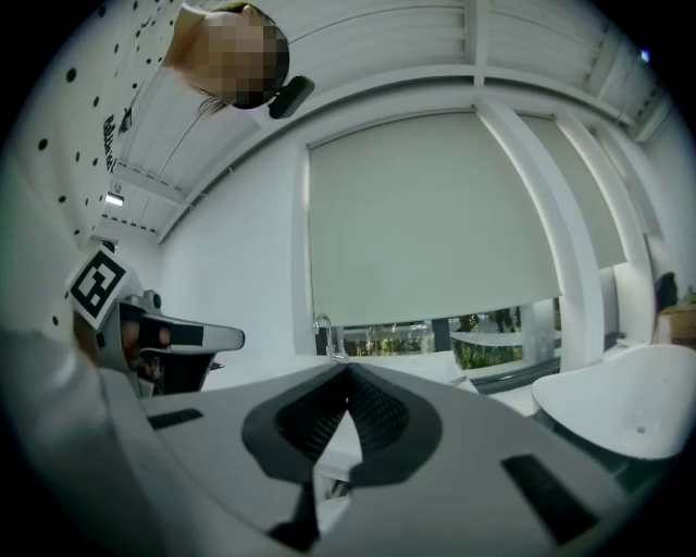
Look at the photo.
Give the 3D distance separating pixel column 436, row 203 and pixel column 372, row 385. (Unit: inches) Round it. around 40 inches
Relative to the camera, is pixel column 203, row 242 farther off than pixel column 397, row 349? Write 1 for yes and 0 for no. 1
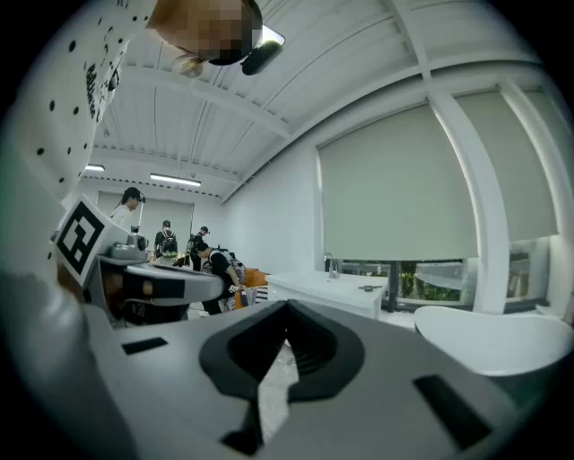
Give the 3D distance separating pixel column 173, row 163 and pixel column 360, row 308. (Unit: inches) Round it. around 144 inches
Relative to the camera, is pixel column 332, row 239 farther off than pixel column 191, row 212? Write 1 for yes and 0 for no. 0
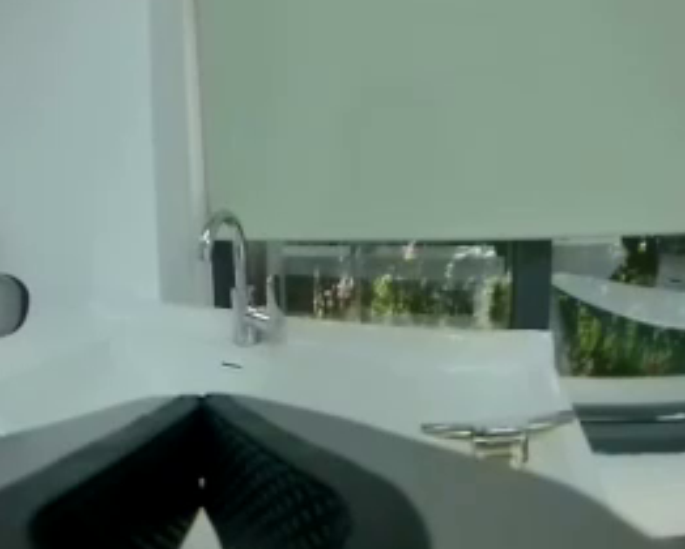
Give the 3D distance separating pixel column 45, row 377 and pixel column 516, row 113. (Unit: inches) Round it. around 39 inches
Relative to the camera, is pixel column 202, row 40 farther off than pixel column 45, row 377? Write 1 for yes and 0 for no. 1
